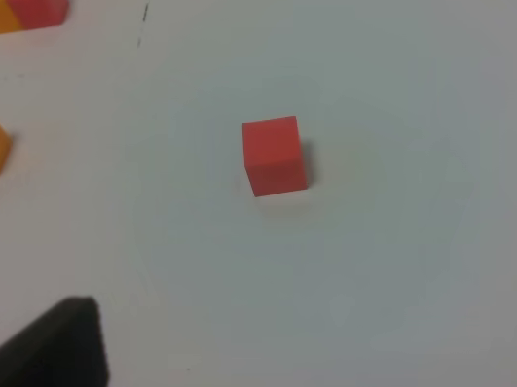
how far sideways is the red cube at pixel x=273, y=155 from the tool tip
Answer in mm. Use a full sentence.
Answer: In the left-right direction, the red cube at pixel x=273, y=155 is displaced from the claw by 16 mm to the left.
